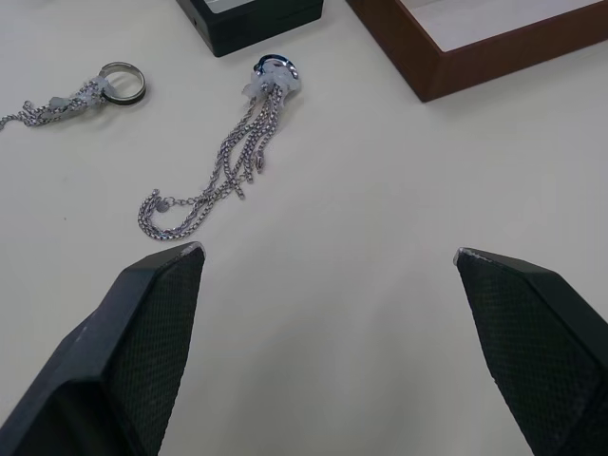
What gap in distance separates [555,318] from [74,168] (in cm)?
18.3

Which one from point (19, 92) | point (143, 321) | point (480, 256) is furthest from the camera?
point (19, 92)

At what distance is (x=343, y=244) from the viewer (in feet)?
0.484

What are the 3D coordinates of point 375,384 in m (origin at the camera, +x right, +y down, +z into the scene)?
(0.022, 0.047, 0.113)

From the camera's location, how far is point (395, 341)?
11.8cm

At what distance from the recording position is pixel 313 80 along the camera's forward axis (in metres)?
0.187

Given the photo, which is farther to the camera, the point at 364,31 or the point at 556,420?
the point at 364,31

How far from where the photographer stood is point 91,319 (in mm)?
62

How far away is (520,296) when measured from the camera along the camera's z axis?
0.241ft

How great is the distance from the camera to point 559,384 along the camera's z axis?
0.210 ft

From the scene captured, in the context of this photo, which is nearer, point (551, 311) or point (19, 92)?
point (551, 311)

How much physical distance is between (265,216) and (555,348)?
0.112 metres

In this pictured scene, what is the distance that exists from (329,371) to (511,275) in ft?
0.213

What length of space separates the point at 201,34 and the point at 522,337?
0.671 ft

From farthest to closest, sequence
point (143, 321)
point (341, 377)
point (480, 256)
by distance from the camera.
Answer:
point (341, 377), point (480, 256), point (143, 321)

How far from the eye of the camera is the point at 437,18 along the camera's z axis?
8.18 inches

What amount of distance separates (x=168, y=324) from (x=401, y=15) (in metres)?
0.172

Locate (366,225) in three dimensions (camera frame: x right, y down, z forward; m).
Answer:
(0.026, -0.001, 0.151)

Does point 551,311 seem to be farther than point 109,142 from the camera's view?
No

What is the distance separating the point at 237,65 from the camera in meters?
0.192

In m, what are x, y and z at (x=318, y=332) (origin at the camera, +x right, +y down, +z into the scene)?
(0.005, 0.035, 0.126)

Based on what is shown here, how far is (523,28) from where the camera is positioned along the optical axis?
0.169 meters

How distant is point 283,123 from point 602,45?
7.24 inches
